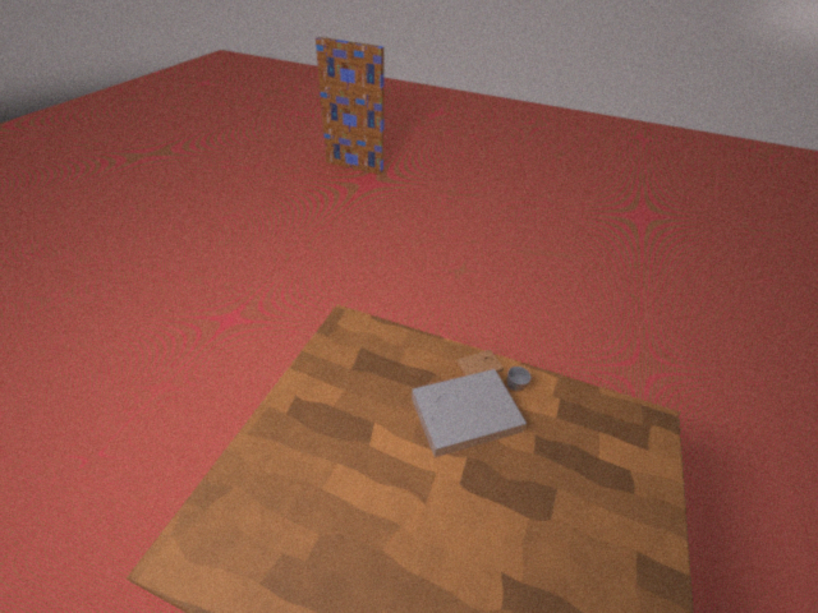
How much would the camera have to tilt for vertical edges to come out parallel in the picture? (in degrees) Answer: 43 degrees.
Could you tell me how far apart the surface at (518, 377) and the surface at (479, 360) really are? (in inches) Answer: 4.0 in.
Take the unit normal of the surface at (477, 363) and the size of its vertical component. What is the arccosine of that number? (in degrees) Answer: 1 degree.
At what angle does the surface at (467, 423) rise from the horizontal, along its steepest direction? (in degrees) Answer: 0 degrees.
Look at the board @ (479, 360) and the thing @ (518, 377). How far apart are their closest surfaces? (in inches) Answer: 1.0 in.
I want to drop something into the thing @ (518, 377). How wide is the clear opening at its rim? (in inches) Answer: 2.0 in.
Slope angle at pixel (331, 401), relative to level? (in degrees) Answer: 0 degrees.
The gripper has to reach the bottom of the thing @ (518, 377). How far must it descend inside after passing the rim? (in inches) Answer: 1.3 in.
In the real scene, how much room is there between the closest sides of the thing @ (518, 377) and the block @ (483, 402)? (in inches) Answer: 0.8 in.
